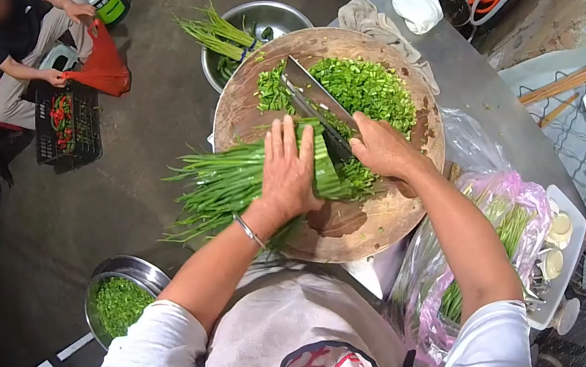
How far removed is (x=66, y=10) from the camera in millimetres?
863

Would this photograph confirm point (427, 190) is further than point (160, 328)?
Yes

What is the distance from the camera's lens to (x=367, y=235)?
555 mm

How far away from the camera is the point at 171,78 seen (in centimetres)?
140.0

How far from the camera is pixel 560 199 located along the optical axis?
21.55 inches

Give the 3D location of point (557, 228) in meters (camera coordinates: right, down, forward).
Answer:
(0.744, 0.160, 0.577)

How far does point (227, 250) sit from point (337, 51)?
1.449 feet

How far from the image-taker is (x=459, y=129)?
620 mm

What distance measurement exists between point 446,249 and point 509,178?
273mm

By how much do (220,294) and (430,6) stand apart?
77.5cm

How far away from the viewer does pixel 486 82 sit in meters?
0.669

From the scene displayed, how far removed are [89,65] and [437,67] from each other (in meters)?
1.500

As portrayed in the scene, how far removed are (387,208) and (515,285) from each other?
315mm

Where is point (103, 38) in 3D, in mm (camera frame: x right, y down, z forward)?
(-964, -684, 1114)

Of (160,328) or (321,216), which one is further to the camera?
(321,216)

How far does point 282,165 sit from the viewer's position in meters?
0.476

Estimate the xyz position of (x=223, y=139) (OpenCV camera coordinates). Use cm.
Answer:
(-13.3, -8.1, 54.5)

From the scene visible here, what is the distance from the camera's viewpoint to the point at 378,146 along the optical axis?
413 mm

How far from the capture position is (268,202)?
444mm

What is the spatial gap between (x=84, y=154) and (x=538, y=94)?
197.8 cm

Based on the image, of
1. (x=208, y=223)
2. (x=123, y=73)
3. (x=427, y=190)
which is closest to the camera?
(x=427, y=190)

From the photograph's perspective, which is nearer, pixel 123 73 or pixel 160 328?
pixel 160 328

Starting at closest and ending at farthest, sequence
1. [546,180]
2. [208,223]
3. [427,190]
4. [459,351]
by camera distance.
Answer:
[459,351], [427,190], [208,223], [546,180]
